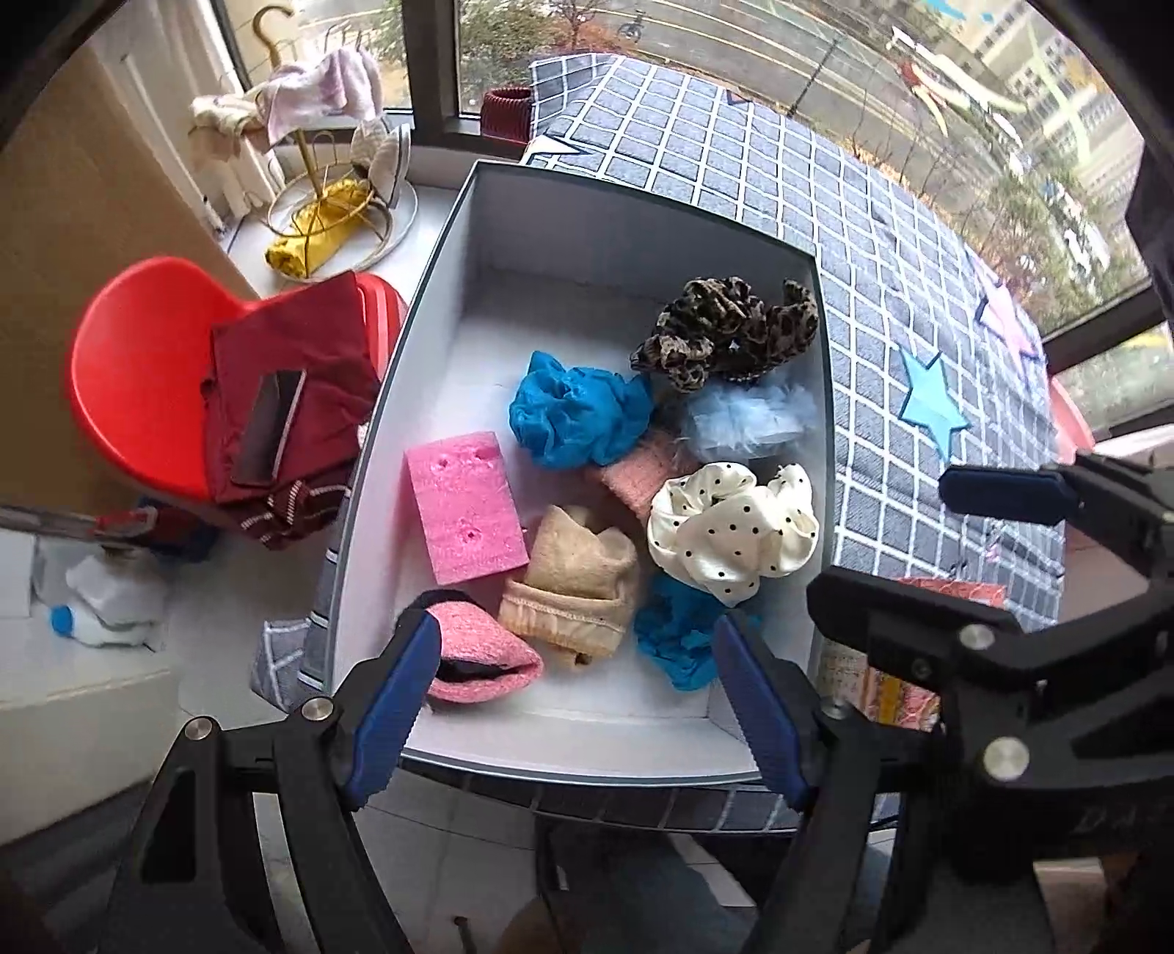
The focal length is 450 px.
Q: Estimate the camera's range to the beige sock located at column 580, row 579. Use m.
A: 0.212m, roughly.
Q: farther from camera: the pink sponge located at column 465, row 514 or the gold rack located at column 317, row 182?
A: The gold rack is further.
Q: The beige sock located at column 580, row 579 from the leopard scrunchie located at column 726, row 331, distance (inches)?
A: They're about 5.3in apart.
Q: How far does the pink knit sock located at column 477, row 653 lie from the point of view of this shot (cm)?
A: Close to 18.7cm.
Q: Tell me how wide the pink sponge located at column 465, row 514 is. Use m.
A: Maybe 0.046m.
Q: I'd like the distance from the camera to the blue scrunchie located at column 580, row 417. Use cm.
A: I'd estimate 19.5cm.
